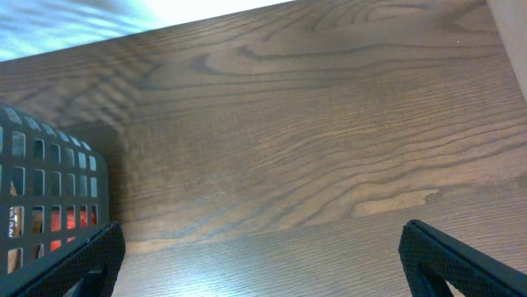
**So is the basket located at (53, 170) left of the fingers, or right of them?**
Going by the photo, left.

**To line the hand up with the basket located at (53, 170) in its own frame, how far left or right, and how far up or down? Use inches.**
Shift 8.8 inches left and 2.7 inches down.

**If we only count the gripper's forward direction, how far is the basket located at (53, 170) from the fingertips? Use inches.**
6.9 inches forward.

